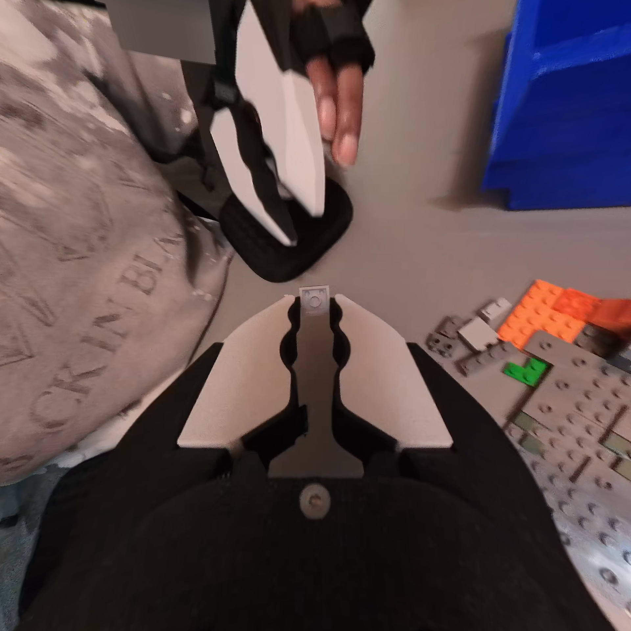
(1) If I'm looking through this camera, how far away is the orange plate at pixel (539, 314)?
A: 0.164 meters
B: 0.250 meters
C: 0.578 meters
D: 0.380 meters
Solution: A
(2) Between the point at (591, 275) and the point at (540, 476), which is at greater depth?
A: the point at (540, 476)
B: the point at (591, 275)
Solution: B
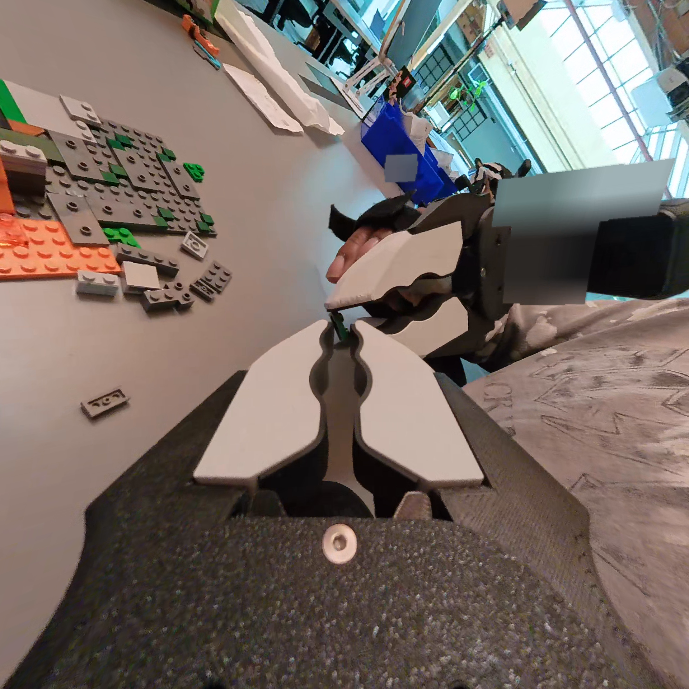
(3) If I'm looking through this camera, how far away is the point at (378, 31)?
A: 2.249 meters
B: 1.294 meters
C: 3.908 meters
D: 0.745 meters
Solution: C
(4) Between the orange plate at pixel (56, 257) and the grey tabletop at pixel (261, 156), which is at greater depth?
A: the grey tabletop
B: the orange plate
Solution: A
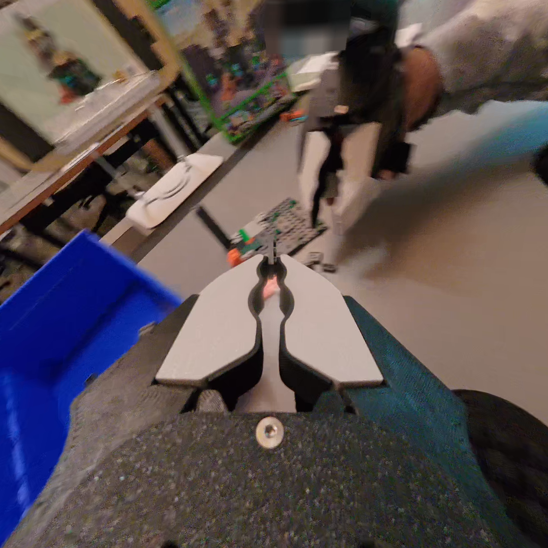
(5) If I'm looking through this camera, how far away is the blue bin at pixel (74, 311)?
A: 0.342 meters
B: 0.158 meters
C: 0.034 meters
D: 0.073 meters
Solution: A
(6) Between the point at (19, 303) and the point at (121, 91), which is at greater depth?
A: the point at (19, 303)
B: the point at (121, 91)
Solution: B
